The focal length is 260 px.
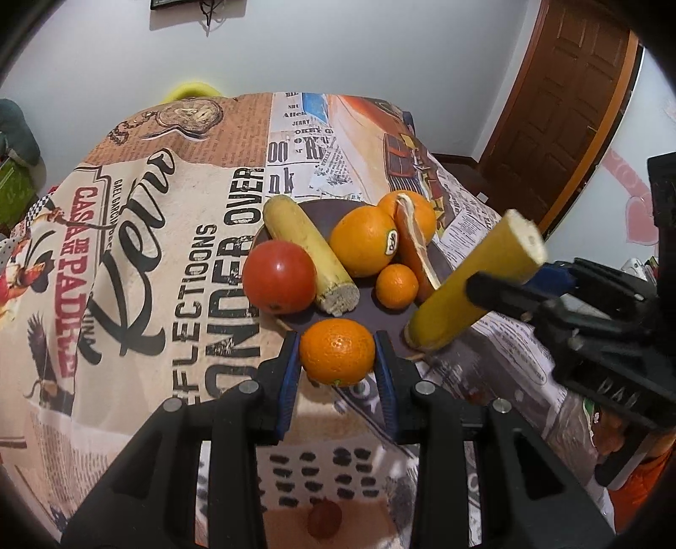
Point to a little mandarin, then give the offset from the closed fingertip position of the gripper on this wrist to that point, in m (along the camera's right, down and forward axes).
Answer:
(396, 285), offset (0.045, -0.024, 0.069)

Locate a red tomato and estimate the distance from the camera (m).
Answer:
(279, 282), 0.149 m

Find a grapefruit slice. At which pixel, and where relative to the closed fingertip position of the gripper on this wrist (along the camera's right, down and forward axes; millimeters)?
[416,249], offset (61, -52, 66)

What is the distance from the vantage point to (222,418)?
0.060m

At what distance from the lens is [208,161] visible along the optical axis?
0.308 m

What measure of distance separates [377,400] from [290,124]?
43.5cm

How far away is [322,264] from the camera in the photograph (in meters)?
0.186

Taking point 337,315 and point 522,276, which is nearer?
point 522,276

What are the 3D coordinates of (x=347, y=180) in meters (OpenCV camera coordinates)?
(0.013, -0.124, 0.336)

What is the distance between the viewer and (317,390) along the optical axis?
16.4 cm

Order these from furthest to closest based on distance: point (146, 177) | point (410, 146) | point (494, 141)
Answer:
1. point (494, 141)
2. point (410, 146)
3. point (146, 177)

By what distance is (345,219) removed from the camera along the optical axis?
21.4 centimetres

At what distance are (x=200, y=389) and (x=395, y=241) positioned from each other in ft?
0.601

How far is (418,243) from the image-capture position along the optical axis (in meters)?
0.197

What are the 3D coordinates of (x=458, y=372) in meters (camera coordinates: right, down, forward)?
(0.101, 0.085, 0.191)

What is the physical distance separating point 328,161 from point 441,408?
1.174 feet

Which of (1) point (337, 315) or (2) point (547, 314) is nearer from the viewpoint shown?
(2) point (547, 314)

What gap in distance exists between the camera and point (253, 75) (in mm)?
876

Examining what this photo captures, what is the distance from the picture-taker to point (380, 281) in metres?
0.205

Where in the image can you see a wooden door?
[562,97]

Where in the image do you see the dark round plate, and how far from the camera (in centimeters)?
(380, 314), 21.2 centimeters

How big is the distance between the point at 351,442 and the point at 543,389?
213 millimetres

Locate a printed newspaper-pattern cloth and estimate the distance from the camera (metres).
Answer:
(148, 253), 0.204 metres
